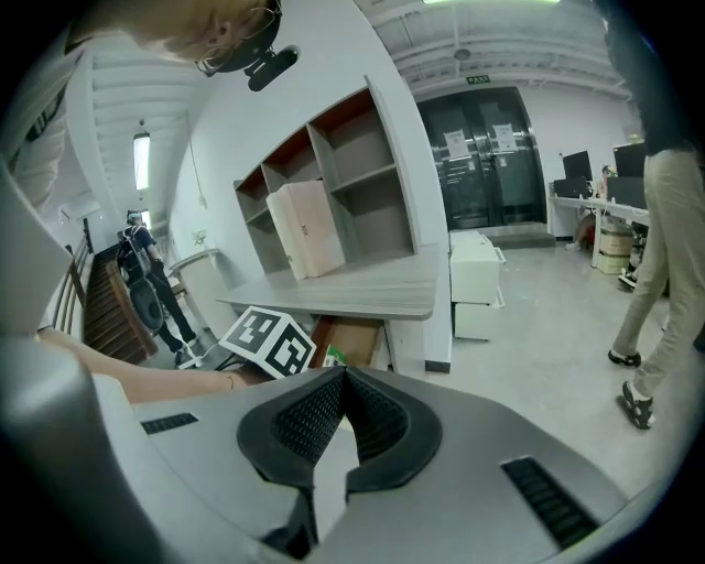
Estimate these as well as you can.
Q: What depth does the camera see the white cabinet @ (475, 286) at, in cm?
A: 77 cm
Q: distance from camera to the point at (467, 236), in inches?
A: 47 in
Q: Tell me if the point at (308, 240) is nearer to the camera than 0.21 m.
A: no
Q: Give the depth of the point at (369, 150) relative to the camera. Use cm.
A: 52 cm
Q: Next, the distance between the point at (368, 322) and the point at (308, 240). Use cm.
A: 32 cm
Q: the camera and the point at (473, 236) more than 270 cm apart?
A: no
